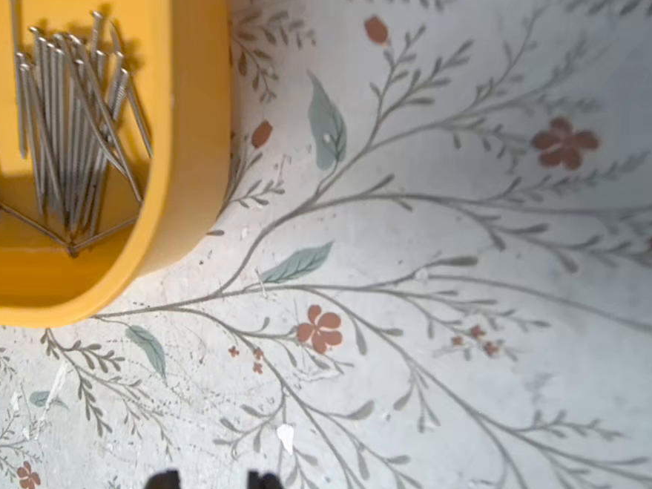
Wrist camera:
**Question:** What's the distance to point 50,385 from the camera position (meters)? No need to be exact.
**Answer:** The depth is 0.22 m.

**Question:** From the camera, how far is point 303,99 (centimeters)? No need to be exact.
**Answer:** 18 cm or so.

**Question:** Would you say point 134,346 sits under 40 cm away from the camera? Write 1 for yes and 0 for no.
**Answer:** 1

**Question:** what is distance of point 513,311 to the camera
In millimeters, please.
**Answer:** About 169 mm from the camera.

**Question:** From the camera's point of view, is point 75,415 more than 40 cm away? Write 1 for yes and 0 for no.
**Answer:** 0

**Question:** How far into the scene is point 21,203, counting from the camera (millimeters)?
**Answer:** About 214 mm from the camera.

